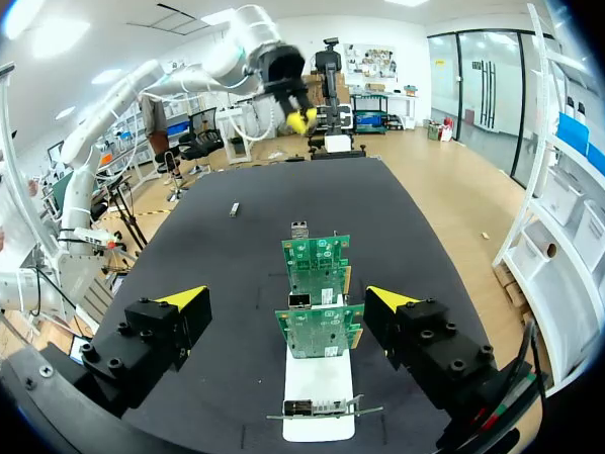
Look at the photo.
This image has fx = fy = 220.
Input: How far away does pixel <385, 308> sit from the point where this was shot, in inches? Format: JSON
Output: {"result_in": 3.3}
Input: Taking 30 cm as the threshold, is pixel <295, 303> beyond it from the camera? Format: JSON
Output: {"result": false}
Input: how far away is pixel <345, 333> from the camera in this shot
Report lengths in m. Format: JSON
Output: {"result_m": 0.165}
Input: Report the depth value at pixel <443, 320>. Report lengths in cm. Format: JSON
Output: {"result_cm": 6.4}
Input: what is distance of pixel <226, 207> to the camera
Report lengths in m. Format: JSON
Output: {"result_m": 0.545}
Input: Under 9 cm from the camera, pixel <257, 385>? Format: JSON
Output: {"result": false}
